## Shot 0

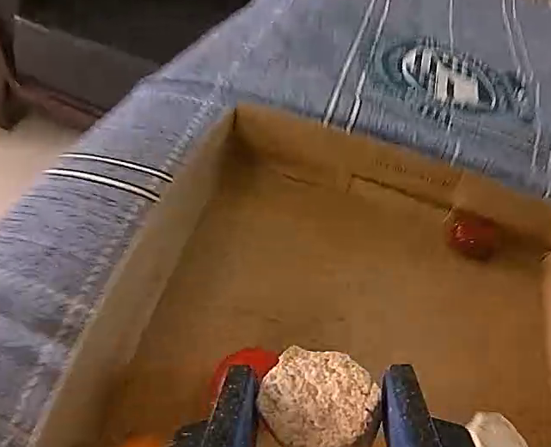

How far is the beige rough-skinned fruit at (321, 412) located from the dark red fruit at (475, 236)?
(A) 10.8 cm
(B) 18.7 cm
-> B
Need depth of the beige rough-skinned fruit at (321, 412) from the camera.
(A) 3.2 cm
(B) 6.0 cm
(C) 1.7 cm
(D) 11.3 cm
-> D
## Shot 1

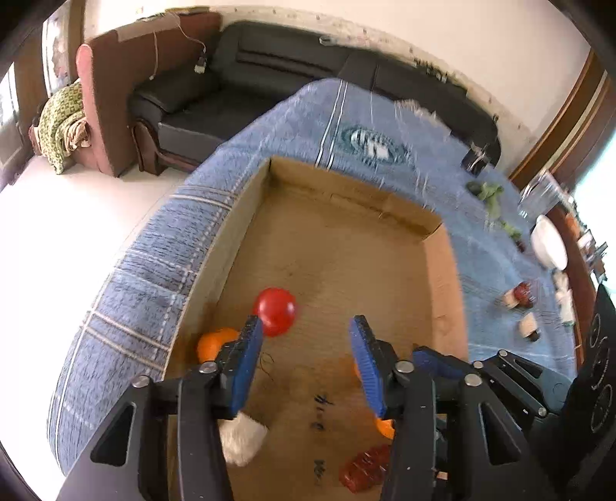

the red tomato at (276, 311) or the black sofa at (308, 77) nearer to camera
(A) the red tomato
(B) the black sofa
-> A
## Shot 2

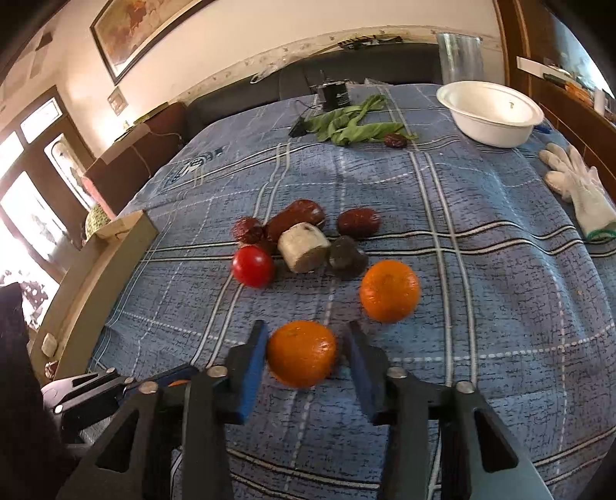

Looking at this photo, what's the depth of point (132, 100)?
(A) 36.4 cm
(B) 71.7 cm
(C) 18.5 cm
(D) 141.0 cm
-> D
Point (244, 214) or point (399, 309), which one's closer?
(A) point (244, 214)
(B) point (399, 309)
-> B
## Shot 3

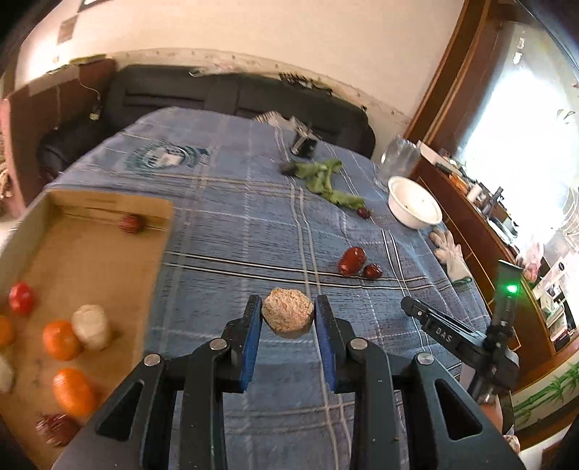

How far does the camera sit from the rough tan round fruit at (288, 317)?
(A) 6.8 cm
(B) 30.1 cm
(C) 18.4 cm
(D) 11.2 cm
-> D
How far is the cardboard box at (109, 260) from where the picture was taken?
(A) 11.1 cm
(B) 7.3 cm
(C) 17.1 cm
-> C
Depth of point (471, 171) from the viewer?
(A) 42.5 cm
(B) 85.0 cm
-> B
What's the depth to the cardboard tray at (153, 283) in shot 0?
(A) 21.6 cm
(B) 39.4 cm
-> A
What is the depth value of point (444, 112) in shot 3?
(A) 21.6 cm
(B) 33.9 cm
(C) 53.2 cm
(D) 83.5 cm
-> D
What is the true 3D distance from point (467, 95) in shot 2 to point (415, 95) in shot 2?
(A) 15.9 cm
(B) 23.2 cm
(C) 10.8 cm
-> A
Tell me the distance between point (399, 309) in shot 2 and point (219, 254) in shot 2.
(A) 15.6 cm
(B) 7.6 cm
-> A
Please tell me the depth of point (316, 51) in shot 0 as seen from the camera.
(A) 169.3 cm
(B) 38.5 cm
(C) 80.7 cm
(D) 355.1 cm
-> B
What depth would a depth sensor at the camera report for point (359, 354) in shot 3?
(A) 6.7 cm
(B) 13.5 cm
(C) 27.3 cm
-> A
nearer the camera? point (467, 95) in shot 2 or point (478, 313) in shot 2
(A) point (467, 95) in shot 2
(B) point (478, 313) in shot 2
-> B
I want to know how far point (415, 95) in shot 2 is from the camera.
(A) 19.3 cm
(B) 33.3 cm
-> B
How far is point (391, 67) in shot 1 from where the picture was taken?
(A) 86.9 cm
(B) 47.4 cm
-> A
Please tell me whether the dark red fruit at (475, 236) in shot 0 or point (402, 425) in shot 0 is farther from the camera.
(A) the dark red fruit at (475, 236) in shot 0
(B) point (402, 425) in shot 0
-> A
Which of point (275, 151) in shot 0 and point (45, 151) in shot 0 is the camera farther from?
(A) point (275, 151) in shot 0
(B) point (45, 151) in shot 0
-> B
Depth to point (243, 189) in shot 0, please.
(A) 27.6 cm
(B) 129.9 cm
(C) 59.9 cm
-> A
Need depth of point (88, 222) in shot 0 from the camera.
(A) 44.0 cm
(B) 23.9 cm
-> B
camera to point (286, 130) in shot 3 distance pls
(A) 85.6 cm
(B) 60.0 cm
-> B
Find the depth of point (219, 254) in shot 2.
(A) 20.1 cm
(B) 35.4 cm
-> A
